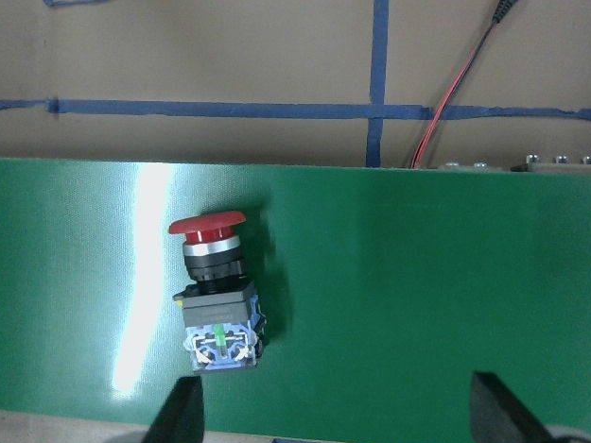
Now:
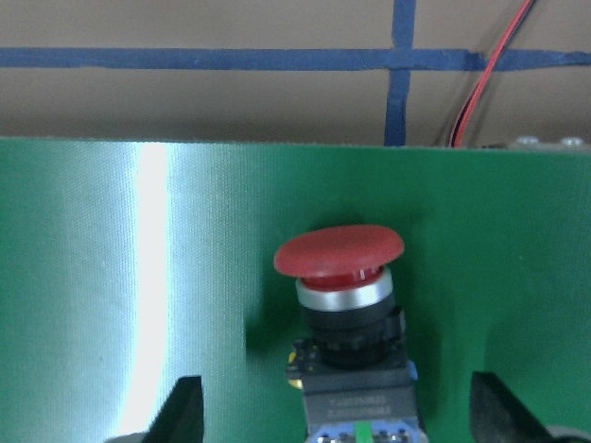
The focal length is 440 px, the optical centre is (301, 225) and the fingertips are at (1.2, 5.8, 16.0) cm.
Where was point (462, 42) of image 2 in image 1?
[418, 101]
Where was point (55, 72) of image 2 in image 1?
[128, 117]
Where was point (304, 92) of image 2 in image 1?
[307, 133]
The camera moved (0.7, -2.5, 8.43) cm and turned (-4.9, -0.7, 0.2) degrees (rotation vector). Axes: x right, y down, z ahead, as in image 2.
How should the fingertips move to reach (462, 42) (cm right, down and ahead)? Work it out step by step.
In image 1: (418, 101)
Lens distortion: small
With the camera's turn undone = (418, 101) rotated by (4.9, 0.7, -0.2) degrees = (427, 58)
Shift in x = 427 - 462 = -35 px
Pixels from centre = 427 - 301 = 126 px
Depth = (focal length · move right - pixels from centre · move ahead) / shift = (440 · 0.7 - 126 · 8.43) / (-35) = (308 - 1062.18) / (-35) = -754.18 / (-35) = 21.5 cm
Right of the camera = (x - centre x) · depth / focal length = (462 - 301) · 21.5 / 440 = 7.9 cm
Down from the camera = (y - centre y) · depth / focal length = (42 - 225) · 21.5 / 440 = -8.9 cm
Offset = (right, down, depth) - fingertips = (7.9, -8.9, 21.5) - (1.2, 5.8, 16.0) = (6.7, -14.7, 5.5) cm
Between the fingers? no
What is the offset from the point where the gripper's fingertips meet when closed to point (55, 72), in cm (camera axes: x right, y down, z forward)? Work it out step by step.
In image 1: (128, 117)
Lens distortion: small
With the camera's turn undone = (128, 117) rotated by (4.9, 0.7, -0.2) degrees = (129, 77)
Shift in x = 129 - 55 = 74 px
Pixels from centre = 129 - 301 = -172 px
Depth = (focal length · move right - pixels from centre · move ahead) / shift = (440 · 0.7 - (-172) · 8.43) / 74 = (308 - (-1449.96)) / 74 = 1757.96 / 74 = 23.8 cm
Right of the camera ≈ -13.4 cm
Down from the camera ≈ -8.4 cm
Offset = (right, down, depth) - fingertips = (-13.4, -8.4, 23.8) - (1.2, 5.8, 16.0) = (-14.6, -14.2, 7.8) cm
Between the fingers? no
